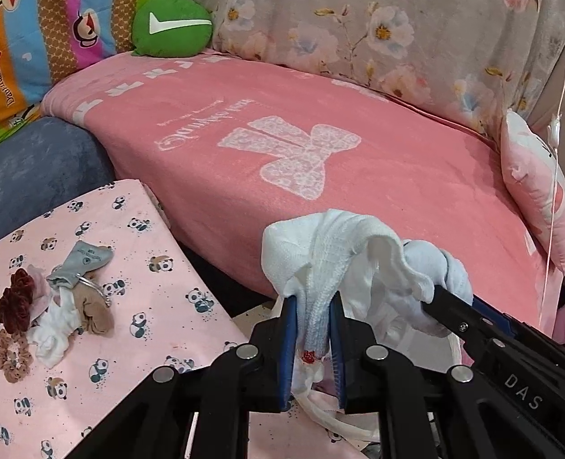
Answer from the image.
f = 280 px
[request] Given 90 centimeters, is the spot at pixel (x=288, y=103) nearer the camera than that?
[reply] yes
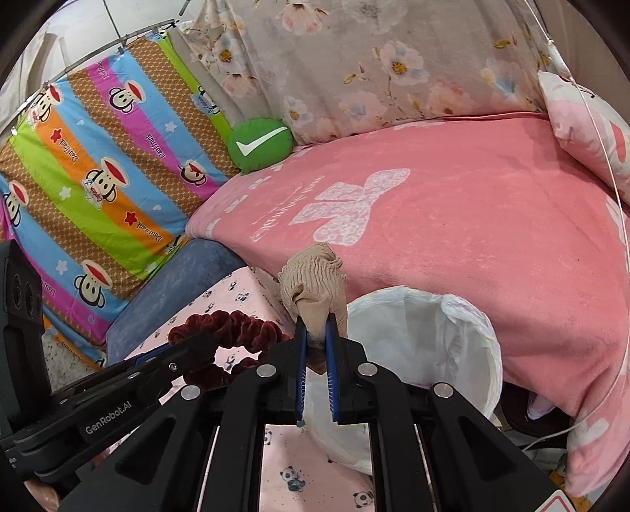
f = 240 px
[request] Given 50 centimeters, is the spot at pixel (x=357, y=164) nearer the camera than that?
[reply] no
